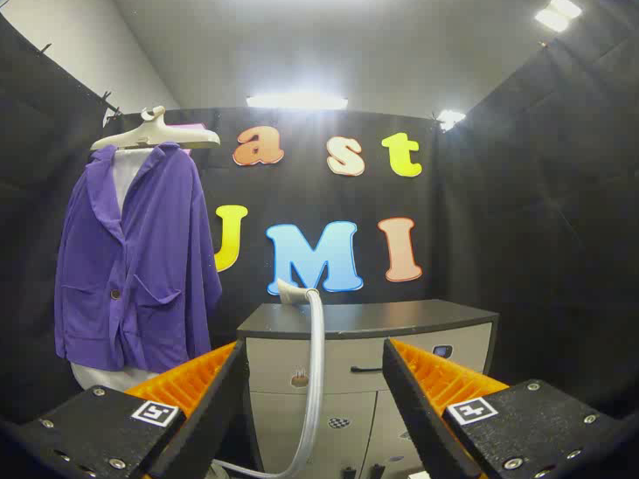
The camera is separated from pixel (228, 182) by 118.0 centimeters.
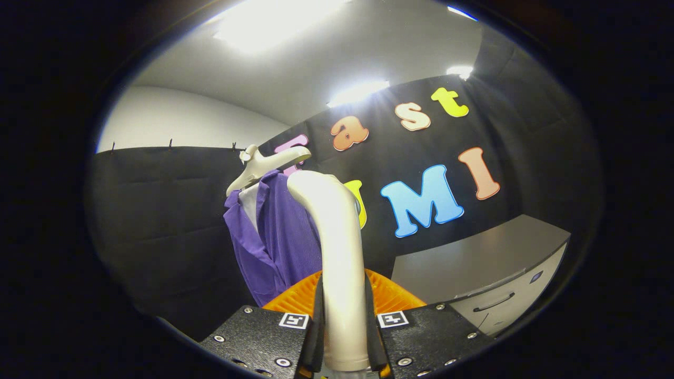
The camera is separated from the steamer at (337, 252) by 12.1 centimeters.
